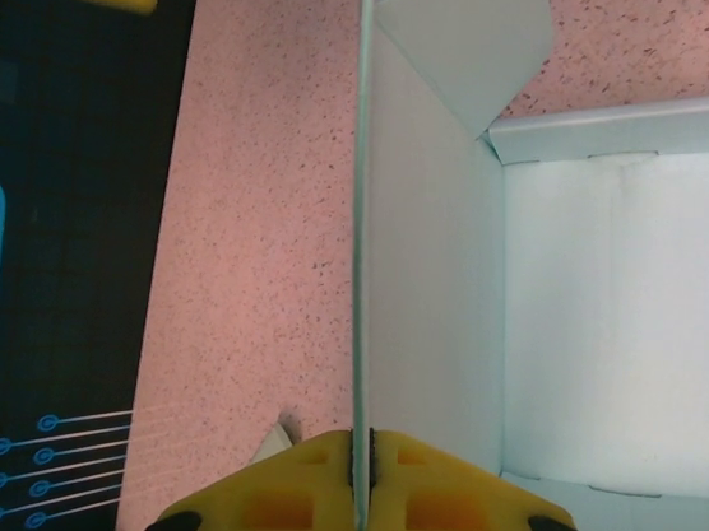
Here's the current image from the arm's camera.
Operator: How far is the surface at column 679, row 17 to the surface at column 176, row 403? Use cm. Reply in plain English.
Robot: Going straight from the surface at column 679, row 17 to the surface at column 176, row 403 covers 49 cm.
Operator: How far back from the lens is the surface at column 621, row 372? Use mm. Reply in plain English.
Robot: The surface at column 621, row 372 appears at a camera distance of 202 mm.
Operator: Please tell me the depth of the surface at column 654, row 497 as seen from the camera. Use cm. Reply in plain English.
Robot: The estimated depth of the surface at column 654, row 497 from the camera is 19 cm.
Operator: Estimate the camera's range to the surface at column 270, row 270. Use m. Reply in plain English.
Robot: Measured from the camera, the surface at column 270, row 270 is 0.40 m away.
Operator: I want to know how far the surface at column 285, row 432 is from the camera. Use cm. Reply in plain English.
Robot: Seen from the camera, the surface at column 285, row 432 lies at a depth of 37 cm.
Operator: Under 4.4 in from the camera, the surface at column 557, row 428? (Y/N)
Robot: N.
